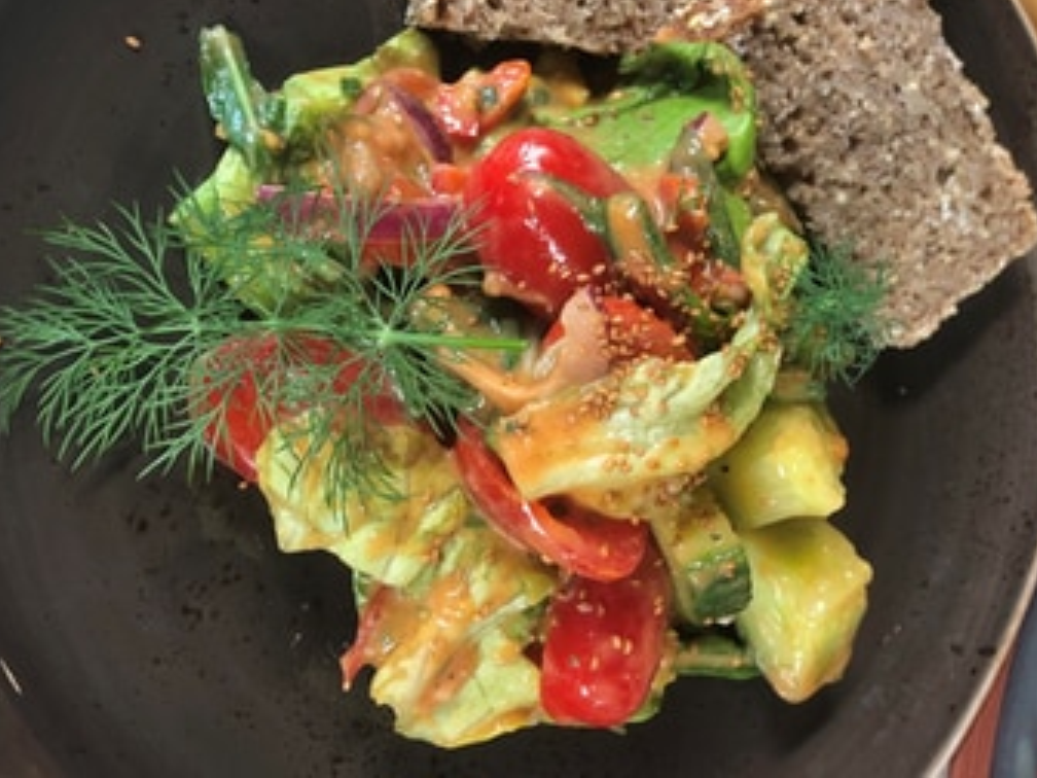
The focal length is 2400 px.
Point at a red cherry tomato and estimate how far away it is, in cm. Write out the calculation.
Pixel: (547, 523)
Opposite edges: (455, 461), (634, 569)
Apparent size = √((634 - 455)² + (569 - 461)²) = 209 px
Actual size ≈ 3.8 cm
Depth = focal length · actual size / apparent size = 2400 · 3.8 / 209 = 43.6 cm
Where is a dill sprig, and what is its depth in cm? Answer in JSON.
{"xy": [208, 341], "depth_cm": 43.4}
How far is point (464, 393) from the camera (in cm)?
43.8
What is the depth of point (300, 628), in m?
0.464
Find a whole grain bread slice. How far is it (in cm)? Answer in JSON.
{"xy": [871, 118], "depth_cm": 49.1}
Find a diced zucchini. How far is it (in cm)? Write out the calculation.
Pixel: (803, 603)
Opposite edges: (797, 702), (807, 520)
Apparent size = √((807 - 797)² + (702 - 520)²) = 182 px
Actual size ≈ 3.6 cm
Depth = focal length · actual size / apparent size = 2400 · 3.6 / 182 = 47.5 cm
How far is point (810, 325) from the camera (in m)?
0.478
